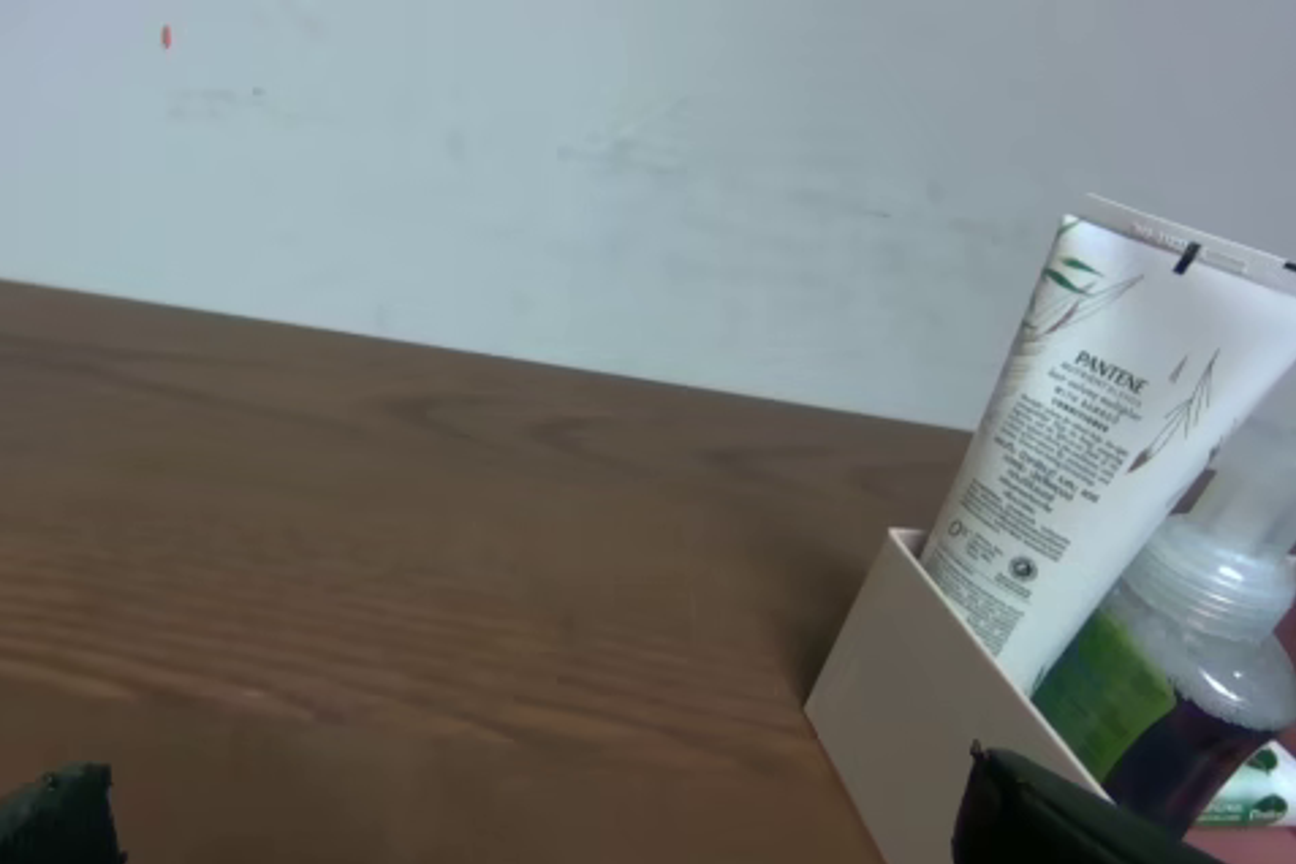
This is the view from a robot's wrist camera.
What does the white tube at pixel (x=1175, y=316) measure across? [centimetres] 6 centimetres or so.
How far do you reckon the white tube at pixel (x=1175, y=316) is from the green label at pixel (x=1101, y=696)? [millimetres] My estimate is 120 millimetres.
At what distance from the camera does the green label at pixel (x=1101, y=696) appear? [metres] 0.28 metres or so.
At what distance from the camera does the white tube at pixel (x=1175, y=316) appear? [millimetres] Close to 237 millimetres.
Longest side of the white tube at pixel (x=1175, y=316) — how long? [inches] 5 inches.
